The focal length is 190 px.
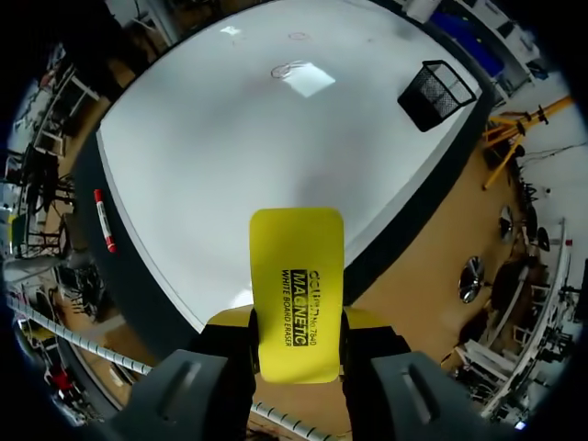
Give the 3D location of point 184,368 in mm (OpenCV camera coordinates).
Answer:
(-39, 50, 44)

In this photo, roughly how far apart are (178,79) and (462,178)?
55.5 cm

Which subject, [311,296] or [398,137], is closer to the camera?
[311,296]

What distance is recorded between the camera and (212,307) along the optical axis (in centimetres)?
22.0

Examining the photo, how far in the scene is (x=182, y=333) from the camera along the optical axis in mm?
217

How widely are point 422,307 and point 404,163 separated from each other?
8.65 inches

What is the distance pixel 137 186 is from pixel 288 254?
29.6 cm

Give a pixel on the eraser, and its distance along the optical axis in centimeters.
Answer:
[296, 276], 8.8 centimeters

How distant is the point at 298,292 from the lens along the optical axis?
88 millimetres

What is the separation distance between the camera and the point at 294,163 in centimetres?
23.1

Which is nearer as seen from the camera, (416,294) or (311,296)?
(311,296)

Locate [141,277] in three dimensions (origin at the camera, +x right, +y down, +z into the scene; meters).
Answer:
(-0.244, 0.082, 0.220)

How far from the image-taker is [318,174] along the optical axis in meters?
0.231

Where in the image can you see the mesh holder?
[436,94]

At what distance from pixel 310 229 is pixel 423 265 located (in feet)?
0.778

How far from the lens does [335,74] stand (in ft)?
0.781

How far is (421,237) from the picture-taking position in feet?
0.785

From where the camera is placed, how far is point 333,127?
0.767ft
